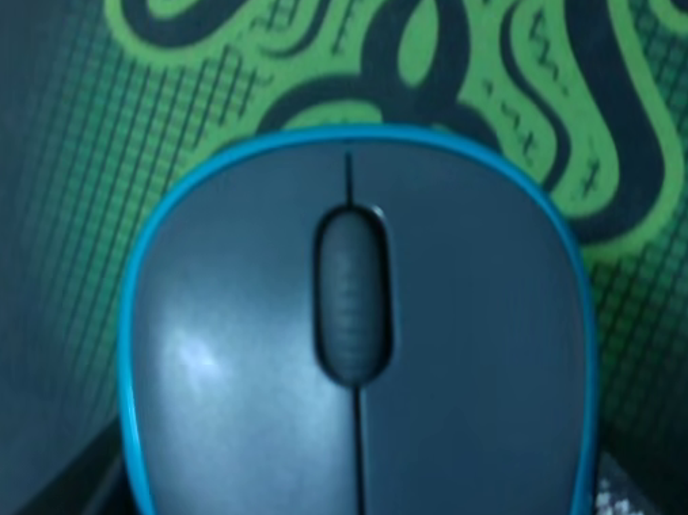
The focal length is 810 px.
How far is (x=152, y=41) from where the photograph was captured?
0.18m

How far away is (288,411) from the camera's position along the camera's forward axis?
0.310 feet

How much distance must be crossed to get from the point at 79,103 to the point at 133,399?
10.3cm

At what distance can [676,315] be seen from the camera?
16.9 centimetres

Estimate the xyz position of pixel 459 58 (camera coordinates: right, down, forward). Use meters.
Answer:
(0.024, -0.041, 0.170)

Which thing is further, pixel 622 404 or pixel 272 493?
pixel 622 404

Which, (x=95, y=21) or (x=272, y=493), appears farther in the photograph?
(x=95, y=21)

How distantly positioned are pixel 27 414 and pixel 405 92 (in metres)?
0.11

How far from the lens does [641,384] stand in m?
0.17

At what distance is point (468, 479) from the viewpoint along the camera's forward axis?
9.5cm

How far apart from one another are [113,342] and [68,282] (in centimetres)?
1.7

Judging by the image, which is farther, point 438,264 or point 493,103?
point 493,103

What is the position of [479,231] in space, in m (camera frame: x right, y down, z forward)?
(0.017, -0.003, 0.102)

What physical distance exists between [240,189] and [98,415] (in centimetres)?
10.5

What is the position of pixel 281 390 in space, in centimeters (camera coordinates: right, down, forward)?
(-0.7, 1.6, 9.5)

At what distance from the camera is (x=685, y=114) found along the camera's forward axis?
0.543 ft

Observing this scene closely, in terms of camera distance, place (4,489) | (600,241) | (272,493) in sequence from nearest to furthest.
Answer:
(272,493)
(600,241)
(4,489)

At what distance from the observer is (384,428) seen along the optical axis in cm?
9.5

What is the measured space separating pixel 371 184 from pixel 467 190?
1.2 cm

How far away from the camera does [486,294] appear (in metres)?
0.10

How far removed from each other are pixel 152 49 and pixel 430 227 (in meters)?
0.10

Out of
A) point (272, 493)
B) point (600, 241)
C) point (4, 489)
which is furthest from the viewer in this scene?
point (4, 489)

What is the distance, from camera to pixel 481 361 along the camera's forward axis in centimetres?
9.8
